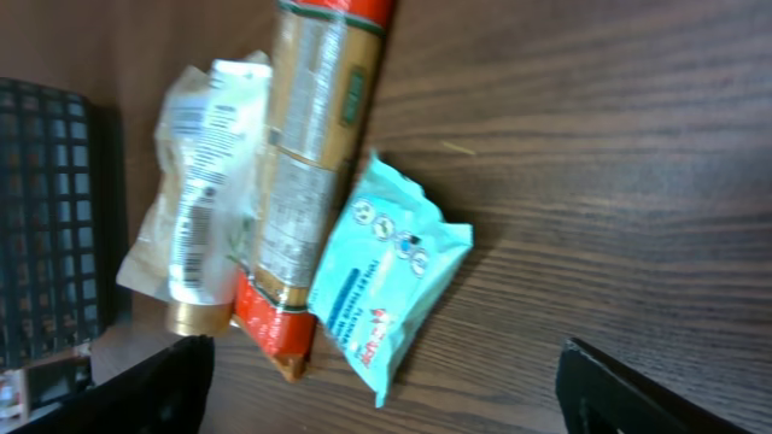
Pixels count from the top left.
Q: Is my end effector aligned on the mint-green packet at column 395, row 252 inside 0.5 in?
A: No.
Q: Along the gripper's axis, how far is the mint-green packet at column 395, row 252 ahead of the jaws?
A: 10.1 cm.
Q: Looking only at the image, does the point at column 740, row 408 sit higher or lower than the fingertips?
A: Lower.
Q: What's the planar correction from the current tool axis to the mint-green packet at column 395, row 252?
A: Right 0.6 cm, down 2.9 cm.
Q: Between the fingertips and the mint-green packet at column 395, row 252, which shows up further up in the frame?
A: The mint-green packet at column 395, row 252.
